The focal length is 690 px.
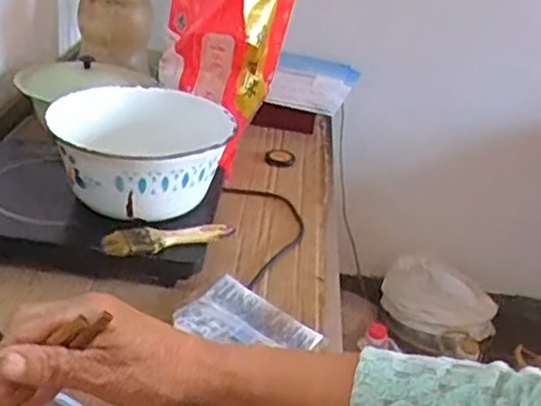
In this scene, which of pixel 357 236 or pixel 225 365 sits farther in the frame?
pixel 357 236

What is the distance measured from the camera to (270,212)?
1141 mm

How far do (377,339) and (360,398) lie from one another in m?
1.385

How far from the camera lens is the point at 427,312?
1.861m

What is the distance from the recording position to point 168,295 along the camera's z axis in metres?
0.897

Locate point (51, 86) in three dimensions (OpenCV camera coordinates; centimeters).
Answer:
(-38.5, -20.5, 121.2)

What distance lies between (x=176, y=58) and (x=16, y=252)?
0.510m

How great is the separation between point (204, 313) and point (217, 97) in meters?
0.563

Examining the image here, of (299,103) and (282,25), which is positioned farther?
(299,103)

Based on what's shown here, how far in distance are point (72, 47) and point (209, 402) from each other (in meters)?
1.382

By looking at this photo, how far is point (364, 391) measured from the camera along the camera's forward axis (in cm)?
39.1

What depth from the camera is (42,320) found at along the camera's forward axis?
0.388 meters

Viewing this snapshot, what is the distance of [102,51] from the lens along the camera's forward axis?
1.513 metres

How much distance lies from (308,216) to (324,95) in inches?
23.50

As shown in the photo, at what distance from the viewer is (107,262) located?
880 mm

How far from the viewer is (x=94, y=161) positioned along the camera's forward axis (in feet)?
2.810

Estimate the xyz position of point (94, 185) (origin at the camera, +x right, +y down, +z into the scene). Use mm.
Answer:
(-225, -23, 884)

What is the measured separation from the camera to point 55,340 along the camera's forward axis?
1.264 ft

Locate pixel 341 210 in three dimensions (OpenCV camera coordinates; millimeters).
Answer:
(222, 22, 2172)

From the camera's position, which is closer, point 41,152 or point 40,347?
point 40,347

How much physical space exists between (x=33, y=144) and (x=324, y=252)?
1.527ft

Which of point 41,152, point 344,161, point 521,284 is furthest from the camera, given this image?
point 521,284

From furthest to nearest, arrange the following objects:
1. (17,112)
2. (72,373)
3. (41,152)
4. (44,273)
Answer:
(17,112) > (41,152) > (44,273) > (72,373)
